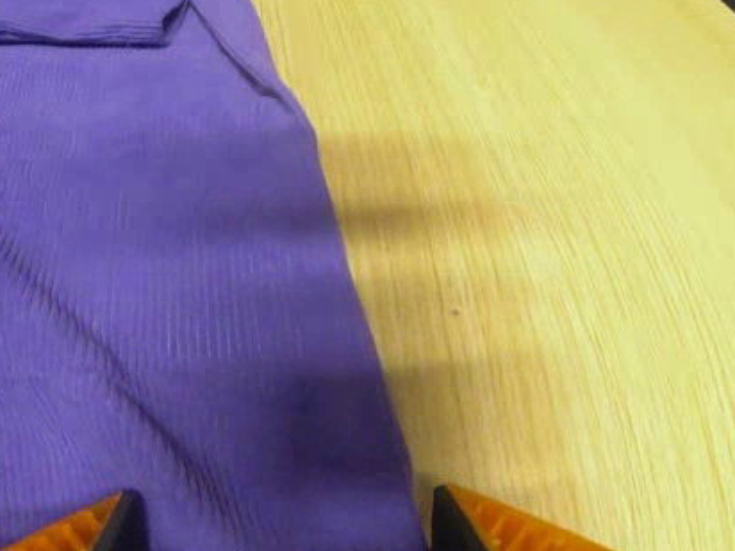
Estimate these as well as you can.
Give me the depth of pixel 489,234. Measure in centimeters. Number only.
21
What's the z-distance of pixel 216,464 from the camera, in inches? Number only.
6
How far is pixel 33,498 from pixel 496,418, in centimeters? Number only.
14
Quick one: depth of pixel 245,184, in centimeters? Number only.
20
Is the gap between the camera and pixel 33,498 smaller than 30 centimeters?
yes
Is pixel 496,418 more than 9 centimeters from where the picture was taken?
yes
